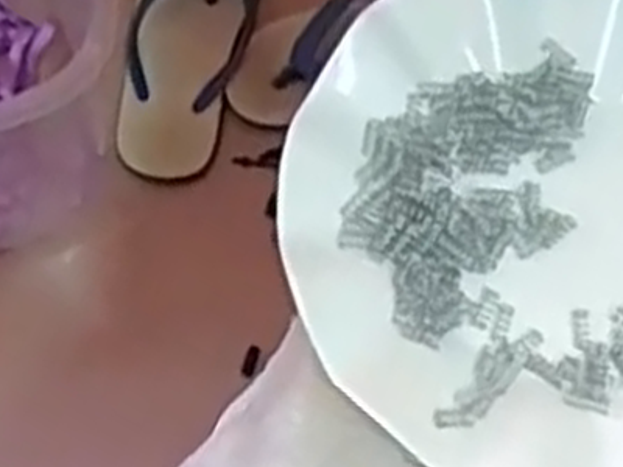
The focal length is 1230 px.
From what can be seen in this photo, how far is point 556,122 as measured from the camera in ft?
1.369

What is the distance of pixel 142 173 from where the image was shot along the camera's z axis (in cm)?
92.5

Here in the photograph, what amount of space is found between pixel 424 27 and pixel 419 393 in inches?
4.96

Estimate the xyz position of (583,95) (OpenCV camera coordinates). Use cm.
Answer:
(9.2, -4.6, 42.0)

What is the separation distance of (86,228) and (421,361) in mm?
579

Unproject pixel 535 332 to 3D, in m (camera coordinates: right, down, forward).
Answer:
(0.071, 0.032, 0.391)

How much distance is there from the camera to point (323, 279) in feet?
1.247

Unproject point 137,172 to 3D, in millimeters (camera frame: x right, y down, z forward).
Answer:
(-131, -46, 924)

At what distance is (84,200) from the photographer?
0.915 metres

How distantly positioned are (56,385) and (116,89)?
0.747ft

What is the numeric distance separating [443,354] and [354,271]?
0.038 metres

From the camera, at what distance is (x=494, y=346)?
0.388 m

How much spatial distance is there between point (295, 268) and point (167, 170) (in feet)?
1.852

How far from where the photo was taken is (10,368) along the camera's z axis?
90.2 cm

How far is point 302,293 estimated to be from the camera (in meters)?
0.375

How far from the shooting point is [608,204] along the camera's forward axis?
410 mm

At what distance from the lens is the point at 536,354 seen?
388mm
